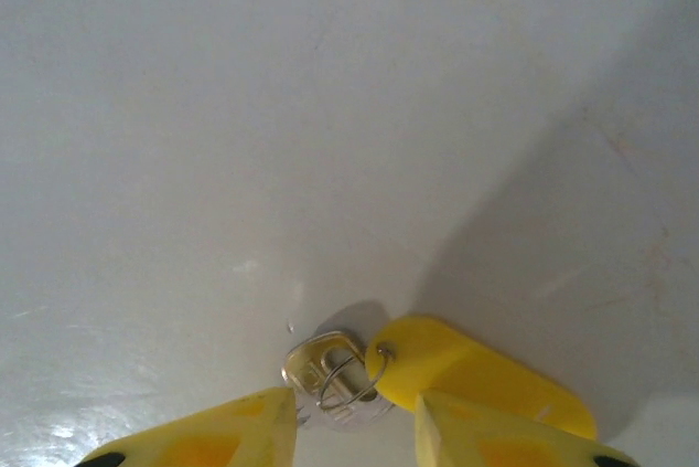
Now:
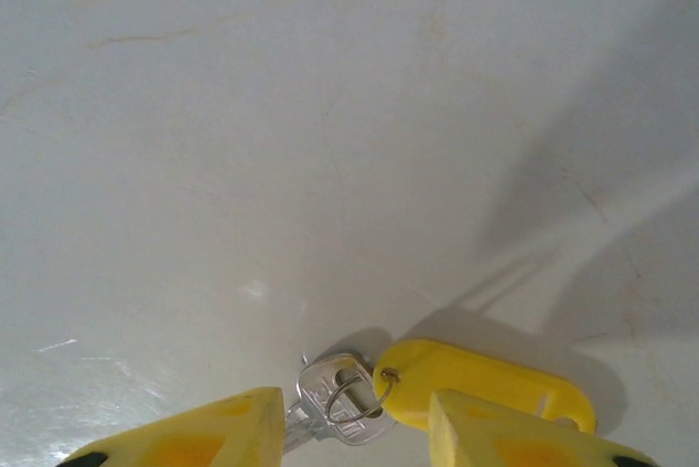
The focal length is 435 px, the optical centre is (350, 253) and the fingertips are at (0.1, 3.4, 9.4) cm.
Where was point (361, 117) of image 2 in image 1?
[353, 51]
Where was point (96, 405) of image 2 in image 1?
[71, 377]
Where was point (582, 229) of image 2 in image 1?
[603, 178]
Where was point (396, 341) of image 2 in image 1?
[392, 318]
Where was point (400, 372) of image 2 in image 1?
[396, 349]
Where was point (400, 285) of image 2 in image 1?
[397, 252]
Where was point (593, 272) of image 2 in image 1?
[613, 228]
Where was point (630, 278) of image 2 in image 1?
[655, 236]
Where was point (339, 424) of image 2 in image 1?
[330, 409]
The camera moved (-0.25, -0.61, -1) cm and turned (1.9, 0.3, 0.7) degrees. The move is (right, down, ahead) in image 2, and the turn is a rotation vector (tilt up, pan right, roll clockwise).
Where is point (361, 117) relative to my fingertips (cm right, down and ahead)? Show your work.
In image 1: (353, 51)
Lens distortion: small
With the camera's turn undone = (353, 51) rotated by (-1.9, -0.3, -0.7) degrees = (348, 68)
Parallax in y = 68 − 117 = -49 px
Pixels from centre = 68 − 253 = -185 px
Depth = (focal length × move down − pixels from centre × move ahead) / parallax = (435 × (-0.61) − (-185) × (-1)) / (-49) = (-265.35 − 185) / (-49) = -450.35 / (-49) = 9.2 cm
Right of the camera = (x − centre x) × depth / focal length = (361 − 350) × 9.2 / 435 = 0.2 cm
Down from the camera = (y − centre y) × depth / focal length = (117 − 253) × 9.2 / 435 = -2.9 cm
Offset = (right, down, depth) − fingertips = (0.2, -2.9, 9.2) − (0.1, 3.4, 9.4) = (0.1, -6.3, -0.2) cm
Would the fingertips close on that exact spot? no
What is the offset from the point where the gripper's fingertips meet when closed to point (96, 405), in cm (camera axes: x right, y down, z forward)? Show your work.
In image 1: (71, 377)
Lens distortion: small
With the camera's turn undone = (71, 377) rotated by (-1.9, -0.3, -0.7) degrees = (67, 397)
Parallax in x = 67 − 96 = -29 px
Pixels from centre = 67 − 350 = -283 px
Depth = (focal length × move right − pixels from centre × move ahead) / parallax = (435 × (-0.25) − (-283) × (-1)) / (-29) = (-108.75 − 283) / (-29) = -391.75 / (-29) = 13.5 cm
Right of the camera = (x − centre x) × depth / focal length = (96 − 350) × 13.5 / 435 = -7.9 cm
Down from the camera = (y − centre y) × depth / focal length = (405 − 253) × 13.5 / 435 = 4.7 cm
Offset = (right, down, depth) − fingertips = (-7.9, 4.7, 13.5) − (0.1, 3.4, 9.4) = (-8.0, 1.3, 4.1) cm
Would the fingertips close on that exact spot? no
